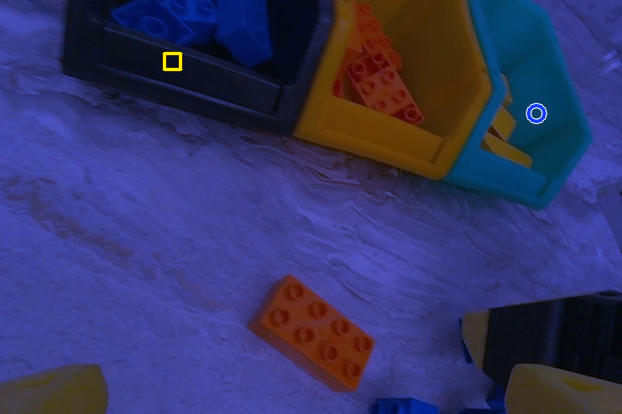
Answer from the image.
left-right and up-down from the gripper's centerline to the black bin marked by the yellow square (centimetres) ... 6.6 to the left, then 6.4 up
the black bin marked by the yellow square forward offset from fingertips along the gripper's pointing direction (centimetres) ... 14.6
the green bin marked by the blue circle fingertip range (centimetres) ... 36.0
